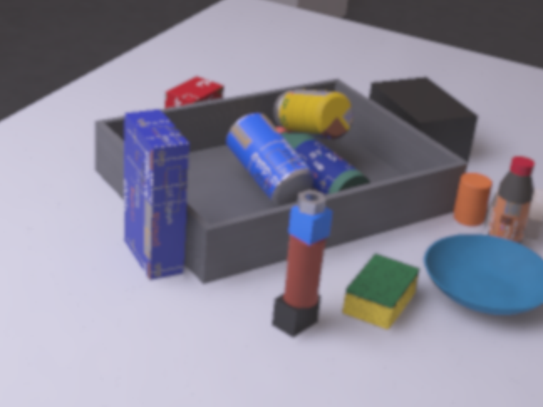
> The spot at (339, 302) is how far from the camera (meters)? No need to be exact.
That's 1.1 meters.
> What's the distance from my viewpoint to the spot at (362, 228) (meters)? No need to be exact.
1.3 meters, roughly.
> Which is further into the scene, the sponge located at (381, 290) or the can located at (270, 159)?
The can is deeper.
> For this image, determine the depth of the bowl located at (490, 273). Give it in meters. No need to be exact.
1.2 meters or so.
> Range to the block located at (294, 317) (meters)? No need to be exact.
That's 1.1 meters.
